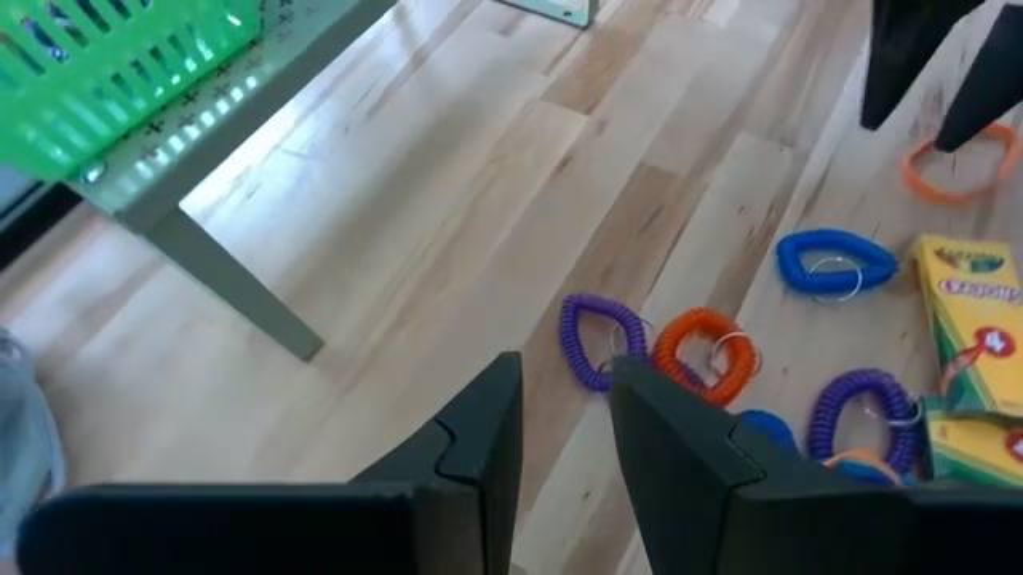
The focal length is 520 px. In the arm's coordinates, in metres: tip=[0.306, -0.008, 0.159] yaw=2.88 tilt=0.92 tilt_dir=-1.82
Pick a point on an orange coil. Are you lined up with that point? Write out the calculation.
Orange coil: at (700, 321)
Going straight down, the gripper lands at: (541, 510)
Error right in the picture ≈ 0.081 m
Error up in the picture ≈ 0.085 m
Picture right, in the arm's axes = (cos(yaw), sin(yaw)) = (cos(2.88), sin(2.88)) = (-0.966, 0.259)
Picture up, in the arm's axes = (-sin(yaw), cos(yaw)) = (-0.259, -0.966)
Move = error right * picture right + error up * picture up = 0.081 * (-0.966, 0.259) + 0.085 * (-0.259, -0.966) = (-0.100, -0.061) m
Goal = tip + move = (0.306, -0.008) + (-0.100, -0.061) = (0.206, -0.069) m
Distance to move = sqrt((-0.100)^2 + (-0.061)^2) = 0.117 m
Lined up (within 0.02 m)? 0.117 >= 0.02, so no
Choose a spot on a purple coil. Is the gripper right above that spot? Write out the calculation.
Purple coil: at (875, 382)
Going straight down, the gripper lands at: (541, 510)
Error right in the picture ≈ 0.155 m
Error up in the picture ≈ 0.051 m
Picture right, in the arm's axes = (cos(yaw), sin(yaw)) = (cos(2.88), sin(2.88)) = (-0.966, 0.259)
Picture up, in the arm's axes = (-sin(yaw), cos(yaw)) = (-0.259, -0.966)
Move = error right * picture right + error up * picture up = 0.155 * (-0.966, 0.259) + 0.051 * (-0.259, -0.966) = (-0.163, -0.009) m
Goal = tip + move = (0.306, -0.008) + (-0.163, -0.009) = (0.143, -0.017) m
Distance to move = sqrt((-0.163)^2 + (-0.009)^2) = 0.163 m
Lined up (within 0.02 m)? 0.163 >= 0.02, so no
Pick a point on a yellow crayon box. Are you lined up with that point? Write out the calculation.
Yellow crayon box: at (967, 269)
Going straight down, the gripper lands at: (541, 510)
Error right in the picture ≈ 0.211 m
Error up in the picture ≈ 0.103 m
Picture right, in the arm's axes = (cos(yaw), sin(yaw)) = (cos(2.88), sin(2.88)) = (-0.966, 0.259)
Picture up, in the arm's axes = (-sin(yaw), cos(yaw)) = (-0.259, -0.966)
Move = error right * picture right + error up * picture up = 0.211 * (-0.966, 0.259) + 0.103 * (-0.259, -0.966) = (-0.231, -0.045) m
Goal = tip + move = (0.306, -0.008) + (-0.231, -0.045) = (0.075, -0.053) m
Distance to move = sqrt((-0.231)^2 + (-0.045)^2) = 0.235 m
Lined up (within 0.02 m)? 0.235 >= 0.02, so no
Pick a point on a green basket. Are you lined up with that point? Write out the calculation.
Green basket: at (101, 56)
Going straight down, the gripper lands at: (541, 510)
Error right in the picture ≈ -0.134 m
Error up in the picture ≈ 0.099 m
Picture right, in the arm's axes = (cos(yaw), sin(yaw)) = (cos(2.88), sin(2.88)) = (-0.966, 0.259)
Picture up, in the arm's axes = (-sin(yaw), cos(yaw)) = (-0.259, -0.966)
Move = error right * picture right + error up * picture up = -0.134 * (-0.966, 0.259) + 0.099 * (-0.259, -0.966) = (0.104, -0.130) m
Goal = tip + move = (0.306, -0.008) + (0.104, -0.130) = (0.410, -0.138) m
Distance to move = sqrt(0.104^2 + (-0.130)^2) = 0.166 m
Lined up (within 0.02 m)? 0.166 >= 0.02, so no
